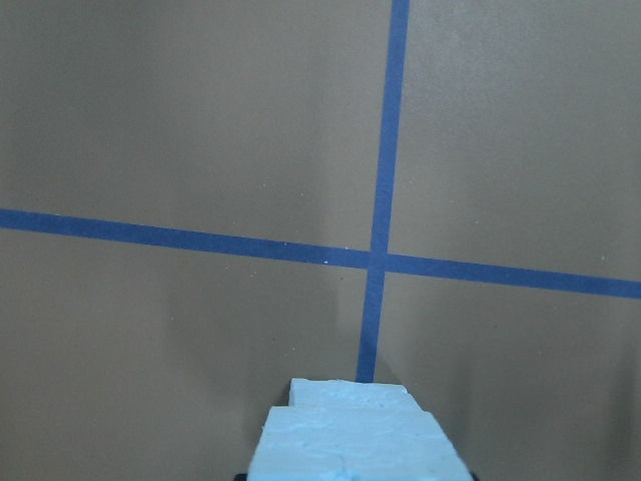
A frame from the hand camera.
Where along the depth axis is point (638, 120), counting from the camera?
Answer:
0.272 meters
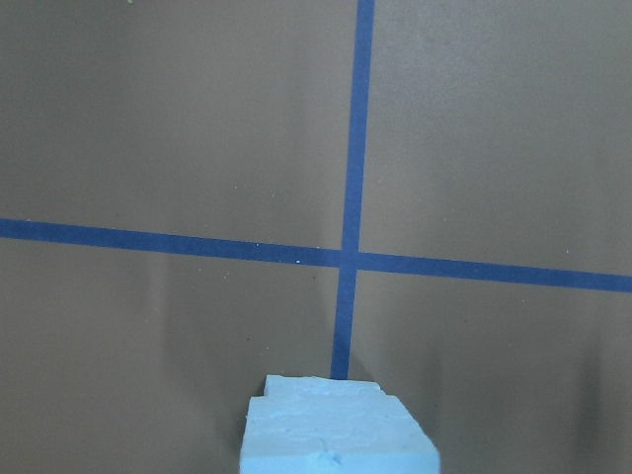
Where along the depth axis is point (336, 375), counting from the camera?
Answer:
0.256 meters
